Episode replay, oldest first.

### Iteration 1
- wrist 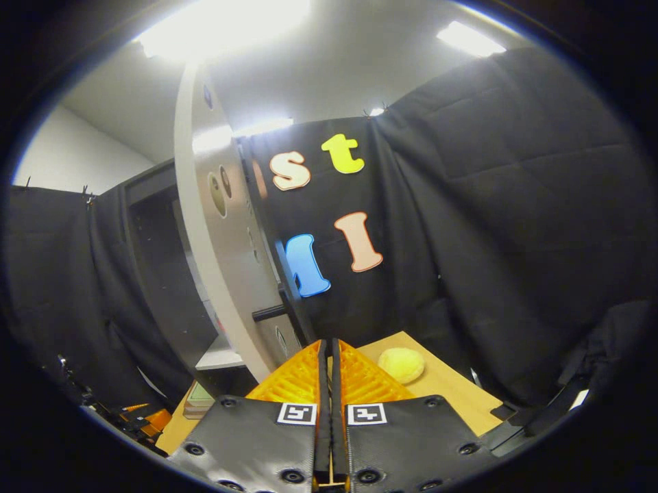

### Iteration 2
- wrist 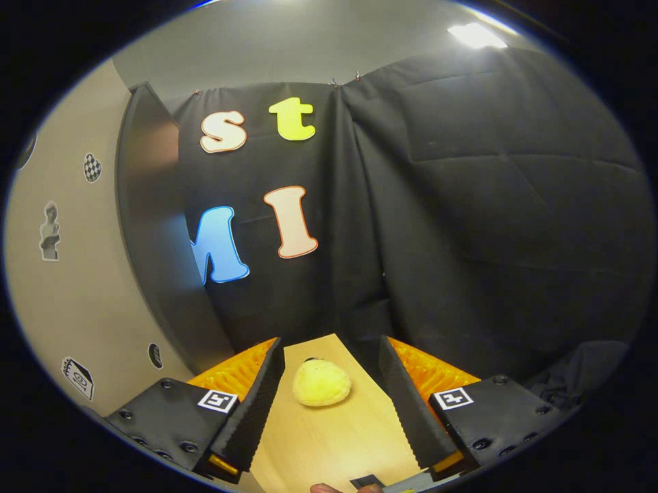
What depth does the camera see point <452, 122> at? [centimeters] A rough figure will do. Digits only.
55

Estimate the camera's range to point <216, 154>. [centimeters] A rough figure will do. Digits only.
70

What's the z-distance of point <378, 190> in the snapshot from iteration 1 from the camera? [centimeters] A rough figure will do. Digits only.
109

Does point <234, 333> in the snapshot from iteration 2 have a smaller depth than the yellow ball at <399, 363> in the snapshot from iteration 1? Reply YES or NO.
NO.

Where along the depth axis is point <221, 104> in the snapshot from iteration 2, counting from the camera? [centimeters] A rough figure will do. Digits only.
67

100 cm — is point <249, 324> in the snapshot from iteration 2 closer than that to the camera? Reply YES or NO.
YES.

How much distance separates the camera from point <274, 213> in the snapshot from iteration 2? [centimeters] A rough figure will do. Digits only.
82

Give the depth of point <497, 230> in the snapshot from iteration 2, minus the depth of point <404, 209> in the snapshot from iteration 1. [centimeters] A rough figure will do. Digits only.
-51

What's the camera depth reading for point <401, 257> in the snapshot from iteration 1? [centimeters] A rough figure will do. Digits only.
104

